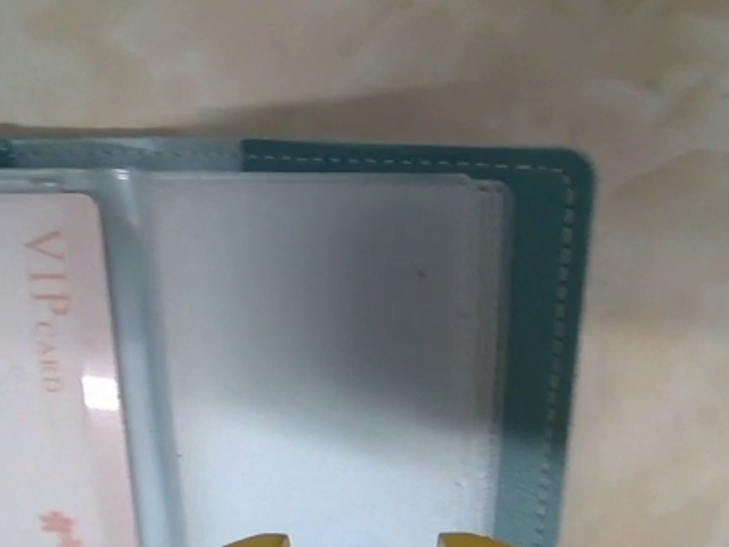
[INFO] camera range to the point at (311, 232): 13.0 cm.
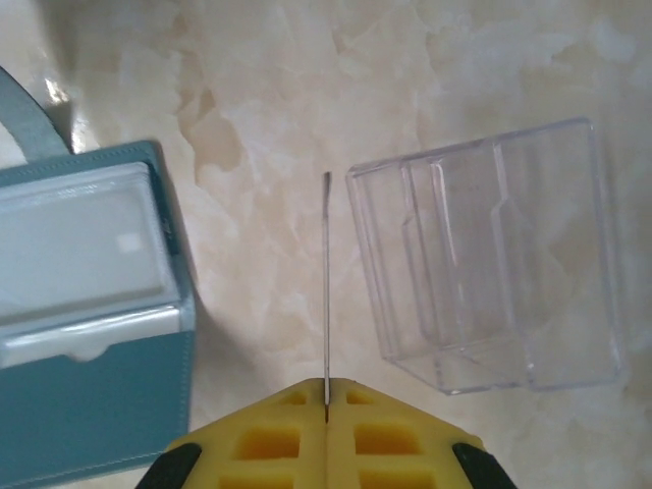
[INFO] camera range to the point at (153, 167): 19.4 cm.
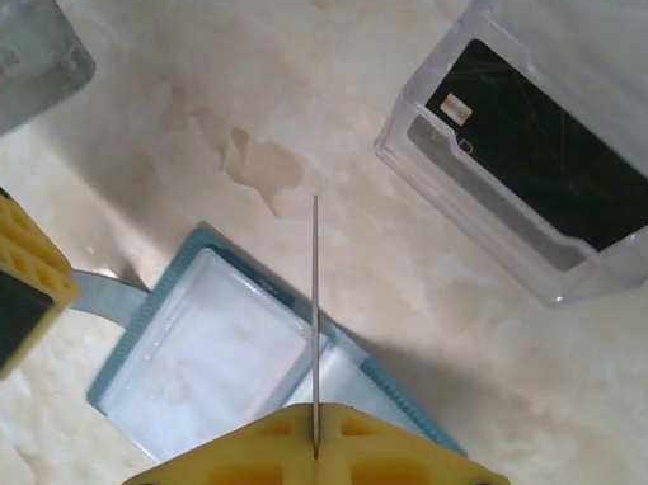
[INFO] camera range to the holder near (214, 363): 22.3 cm.
